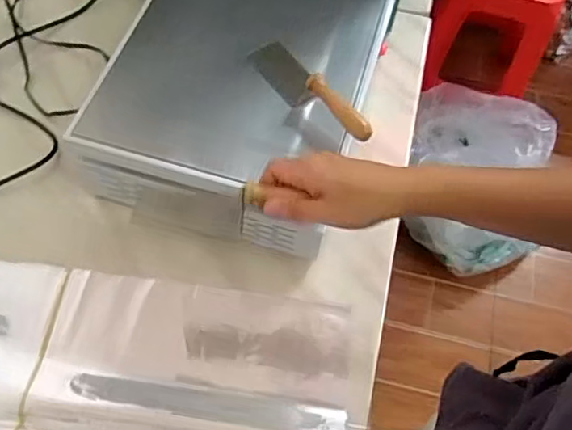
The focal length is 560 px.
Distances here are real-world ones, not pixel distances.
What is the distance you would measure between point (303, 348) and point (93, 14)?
2.086 feet

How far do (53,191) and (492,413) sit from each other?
589 millimetres

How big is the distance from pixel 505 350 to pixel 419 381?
253 millimetres

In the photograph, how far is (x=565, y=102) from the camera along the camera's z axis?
1.886 meters

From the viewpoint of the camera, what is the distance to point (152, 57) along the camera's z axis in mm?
743

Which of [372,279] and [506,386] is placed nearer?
[506,386]

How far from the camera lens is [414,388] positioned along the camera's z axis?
4.532ft

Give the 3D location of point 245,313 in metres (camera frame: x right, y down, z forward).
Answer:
(-0.051, 0.122, 0.694)

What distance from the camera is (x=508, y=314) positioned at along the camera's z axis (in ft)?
4.907

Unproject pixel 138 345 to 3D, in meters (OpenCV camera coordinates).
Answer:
(-0.177, 0.157, 0.668)

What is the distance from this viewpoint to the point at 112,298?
0.684 metres

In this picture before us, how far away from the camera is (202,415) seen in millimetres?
623

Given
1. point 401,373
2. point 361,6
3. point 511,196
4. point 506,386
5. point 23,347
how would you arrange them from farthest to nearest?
point 401,373, point 361,6, point 23,347, point 506,386, point 511,196

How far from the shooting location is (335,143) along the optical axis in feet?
2.153

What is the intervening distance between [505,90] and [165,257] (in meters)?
1.601

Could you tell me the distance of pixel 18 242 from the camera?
28.10 inches

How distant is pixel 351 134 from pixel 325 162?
179 millimetres

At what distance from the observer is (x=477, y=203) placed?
0.439m

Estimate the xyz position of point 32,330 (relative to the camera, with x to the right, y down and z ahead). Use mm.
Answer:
(-299, 136, 652)

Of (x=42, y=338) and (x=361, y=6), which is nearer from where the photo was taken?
(x=42, y=338)

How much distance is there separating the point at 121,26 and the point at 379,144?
0.452m

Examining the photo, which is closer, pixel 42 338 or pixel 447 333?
pixel 42 338

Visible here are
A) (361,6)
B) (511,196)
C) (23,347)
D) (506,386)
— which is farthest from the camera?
(361,6)
